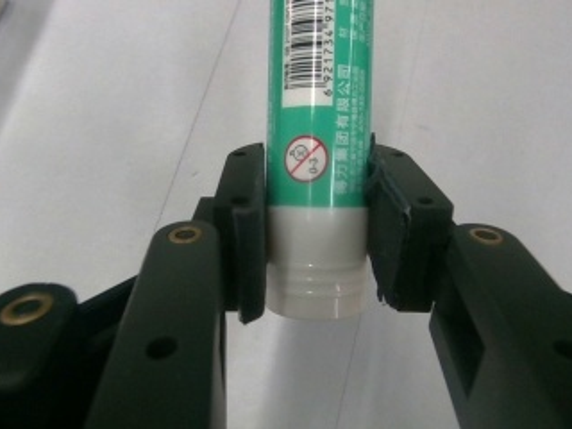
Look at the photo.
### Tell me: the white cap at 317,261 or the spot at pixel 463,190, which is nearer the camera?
the white cap at 317,261

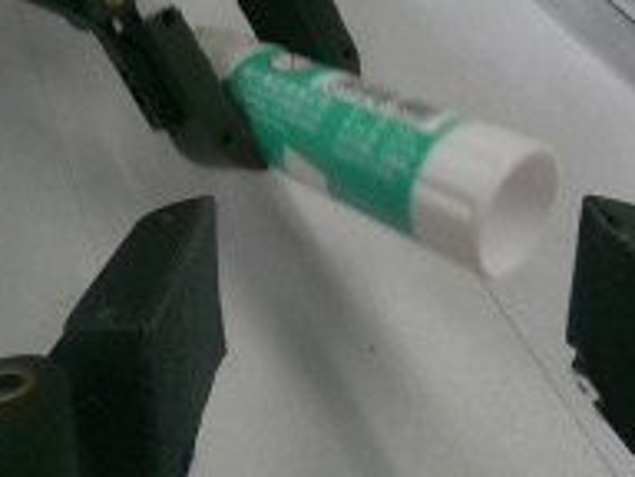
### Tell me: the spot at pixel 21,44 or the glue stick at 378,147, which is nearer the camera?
the glue stick at 378,147

